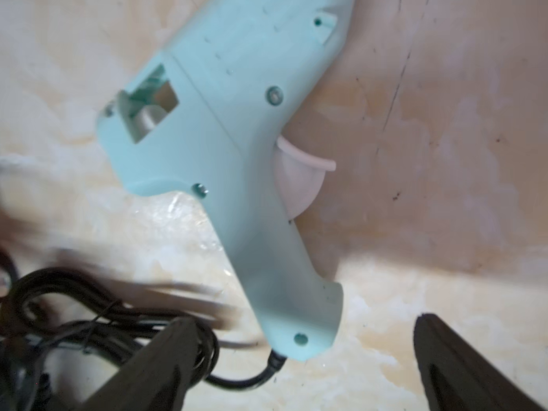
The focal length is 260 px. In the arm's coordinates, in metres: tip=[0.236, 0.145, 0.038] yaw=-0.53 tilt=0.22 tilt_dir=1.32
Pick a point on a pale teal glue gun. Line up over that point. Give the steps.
Pale teal glue gun: at (232, 118)
Spot straight below the gripper: (303, 330)
Offset right in the image ≈ -0.022 m
Offset up in the image ≈ 0.072 m
Image right, in the arm's axes = (cos(yaw), sin(yaw)) = (cos(-0.53), sin(-0.53)) = (0.863, -0.506)
Image up, in the arm's axes = (-sin(yaw), cos(yaw)) = (0.506, 0.863)
Move = offset right × image right + offset up × image up = -0.022 × (0.863, -0.506) + 0.072 × (0.506, 0.863) = (0.017, 0.073) m
Goal = tip + move = (0.236, 0.145) + (0.017, 0.073) = (0.253, 0.218) m
Length of the move = √(0.017² + 0.073²) = 0.075 m
Already lined up (within 0.02 m)? 0.075 ≥ 0.02, so no
